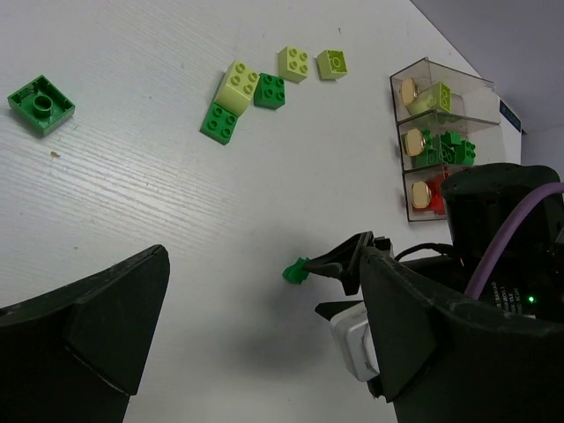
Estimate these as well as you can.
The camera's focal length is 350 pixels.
[request] In a mirrored copy of this image, which would be further left, the pale yellow-green brick at column 238, row 87 or the dark green lego at column 38, row 101?
[reply] The pale yellow-green brick.
[request] If one arm comes in from the left edge of the photo and another from the right, which arm is nearer to the dark green lego at column 38, row 101, right or left?
[reply] Left.
